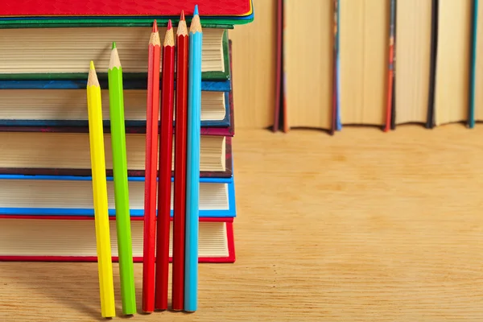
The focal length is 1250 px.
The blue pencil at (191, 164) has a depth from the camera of 0.710 m.
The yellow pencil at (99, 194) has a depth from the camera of 0.707 m.
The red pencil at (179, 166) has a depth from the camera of 0.710 m.
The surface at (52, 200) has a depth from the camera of 0.766 m.
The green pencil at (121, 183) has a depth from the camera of 0.708 m.
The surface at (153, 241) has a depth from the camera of 0.713 m.
